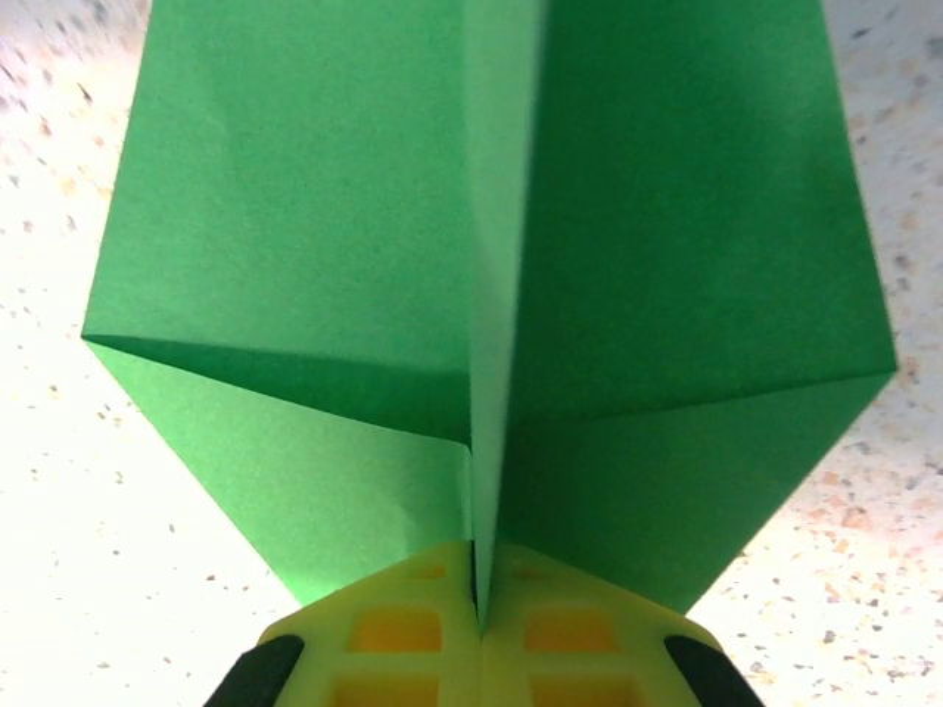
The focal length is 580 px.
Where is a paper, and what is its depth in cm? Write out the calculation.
Pixel: (439, 254)
Edge pixels: (89, 310), (883, 310)
Size in pixels = 883 − 89 = 794 px
Physical size ≈ 11.3 cm
Depth = focal length × physical size ÷ size in pixels = 580 × 11.3 ÷ 794 = 8.3 cm
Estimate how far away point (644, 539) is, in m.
0.091
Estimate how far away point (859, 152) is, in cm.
9.3
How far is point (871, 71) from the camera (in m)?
0.090
